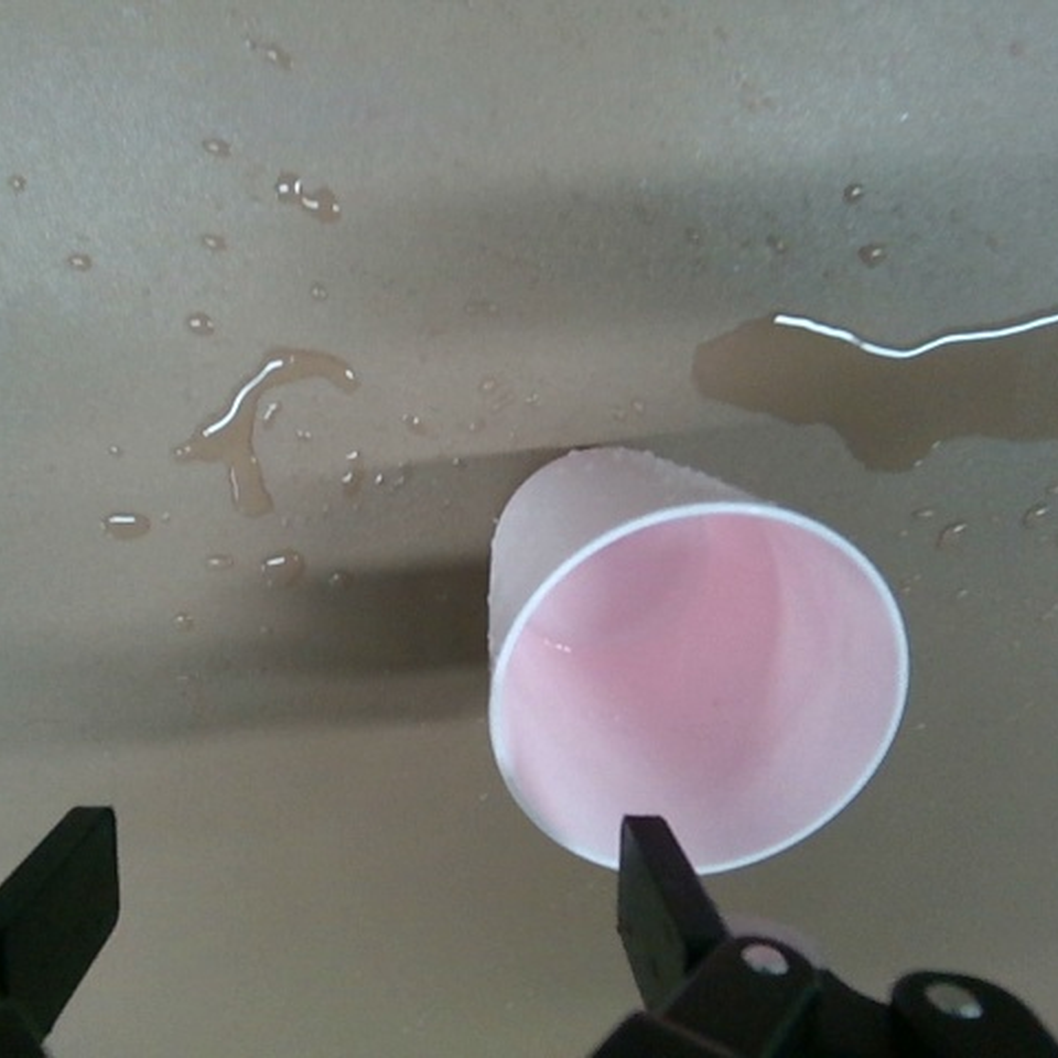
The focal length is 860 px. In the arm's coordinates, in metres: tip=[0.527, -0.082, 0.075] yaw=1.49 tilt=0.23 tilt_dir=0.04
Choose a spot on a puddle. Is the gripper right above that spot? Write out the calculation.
Puddle: at (1030, 375)
Spot straight below the gripper: (378, 664)
Offset right in the picture ≈ 0.174 m
Offset up in the picture ≈ 0.078 m
Picture right, in the arm's axes = (cos(yaw), sin(yaw)) = (cos(1.49), sin(1.49)) = (0.081, 0.997)
Picture up, in the arm's axes = (-sin(yaw), cos(yaw)) = (-0.997, 0.081)
Move = offset right × picture right + offset up × picture up = 0.174 × (0.081, 0.997) + 0.078 × (-0.997, 0.081) = (-0.064, 0.180) m
Goal = tip + move = (0.527, -0.082) + (-0.064, 0.180) = (0.463, 0.098) m
Length of the move = √((-0.064)² + 0.180²) = 0.191 m
Lined up (within 0.02 m)? 0.191 ≥ 0.02, so no
